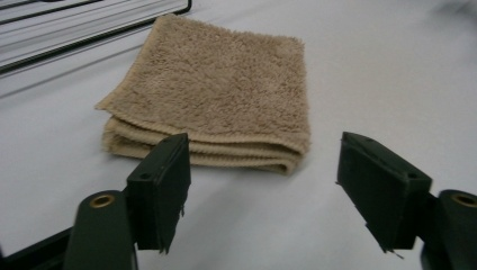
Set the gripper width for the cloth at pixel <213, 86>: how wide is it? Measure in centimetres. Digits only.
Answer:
12.7
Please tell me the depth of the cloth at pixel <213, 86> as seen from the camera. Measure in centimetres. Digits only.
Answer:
17.2
